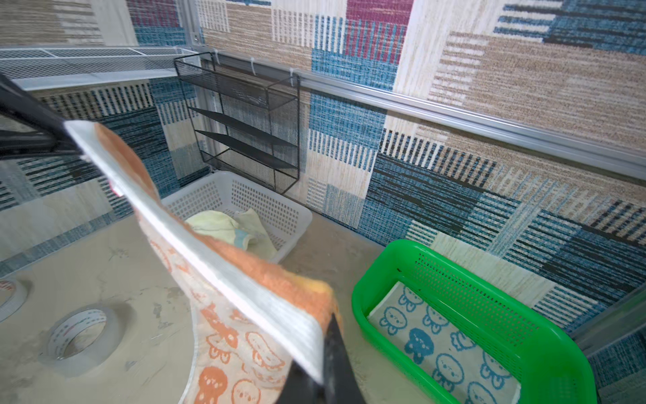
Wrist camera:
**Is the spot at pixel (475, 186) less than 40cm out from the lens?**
No.

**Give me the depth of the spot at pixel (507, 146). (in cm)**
~44.5cm.

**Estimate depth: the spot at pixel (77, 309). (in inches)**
~18.3in.

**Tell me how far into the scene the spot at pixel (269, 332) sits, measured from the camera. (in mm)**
~75mm.

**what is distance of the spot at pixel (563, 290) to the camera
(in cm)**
~50.5cm.

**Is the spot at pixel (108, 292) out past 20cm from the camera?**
Yes.

